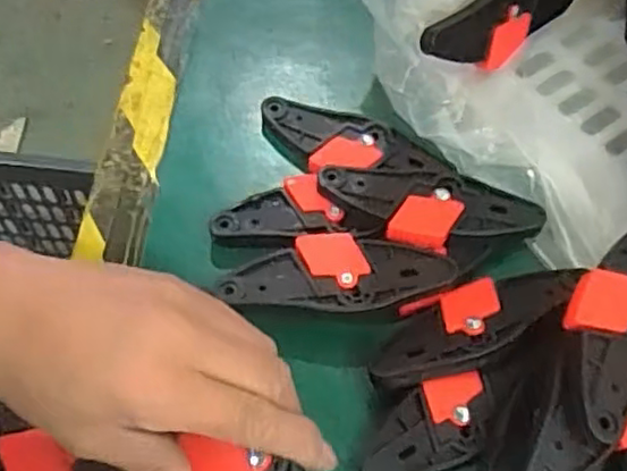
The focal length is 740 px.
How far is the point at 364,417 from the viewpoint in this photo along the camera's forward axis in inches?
14.69

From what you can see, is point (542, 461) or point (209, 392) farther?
point (542, 461)

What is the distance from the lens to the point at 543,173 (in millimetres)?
424

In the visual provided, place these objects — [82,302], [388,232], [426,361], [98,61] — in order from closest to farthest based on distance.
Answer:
[82,302] → [426,361] → [388,232] → [98,61]

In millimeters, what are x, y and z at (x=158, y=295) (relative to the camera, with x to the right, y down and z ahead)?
(-62, 24, 294)

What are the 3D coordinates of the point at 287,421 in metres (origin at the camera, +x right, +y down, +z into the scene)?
(-0.010, 0.074, 0.296)

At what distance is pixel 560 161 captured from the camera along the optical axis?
0.427m

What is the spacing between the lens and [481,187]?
0.421 m

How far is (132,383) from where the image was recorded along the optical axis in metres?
0.267

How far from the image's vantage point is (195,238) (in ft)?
1.429

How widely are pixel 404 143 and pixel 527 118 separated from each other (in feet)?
0.247

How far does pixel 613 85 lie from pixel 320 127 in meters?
0.188

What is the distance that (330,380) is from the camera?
38.8 centimetres

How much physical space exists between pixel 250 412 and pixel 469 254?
0.174m

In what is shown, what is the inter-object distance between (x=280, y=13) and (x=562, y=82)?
0.201 meters

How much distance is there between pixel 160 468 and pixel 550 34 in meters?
0.356

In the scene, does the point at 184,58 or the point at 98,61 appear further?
the point at 98,61

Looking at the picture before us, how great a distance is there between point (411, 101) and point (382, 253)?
3.95 inches

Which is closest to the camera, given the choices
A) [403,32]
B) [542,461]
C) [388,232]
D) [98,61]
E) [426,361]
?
[542,461]

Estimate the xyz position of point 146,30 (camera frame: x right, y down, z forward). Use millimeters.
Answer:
(-116, -143, 513)

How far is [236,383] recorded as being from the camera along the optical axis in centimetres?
28.9

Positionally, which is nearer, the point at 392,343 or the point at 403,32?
the point at 392,343

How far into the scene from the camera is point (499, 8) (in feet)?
1.475
